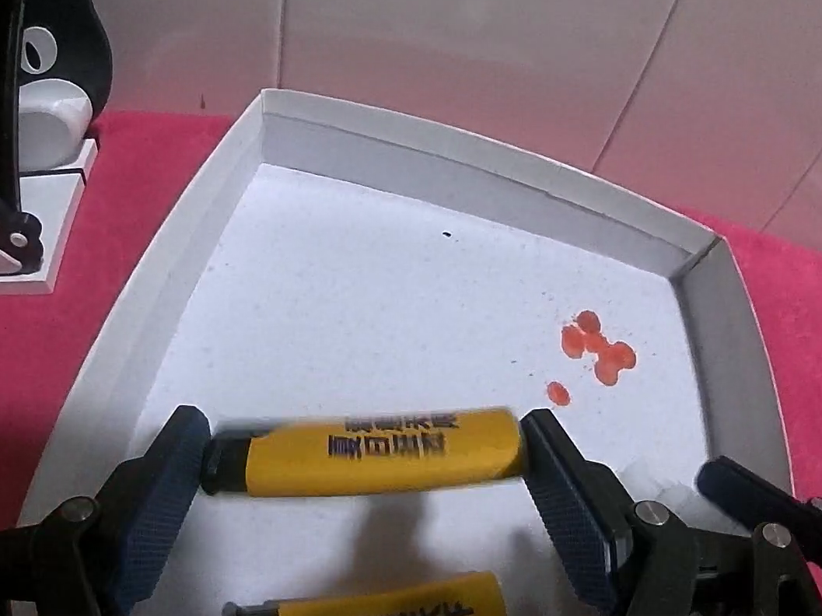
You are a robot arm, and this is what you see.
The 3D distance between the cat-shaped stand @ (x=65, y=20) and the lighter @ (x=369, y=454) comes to eight inches.
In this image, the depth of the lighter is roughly four inches.
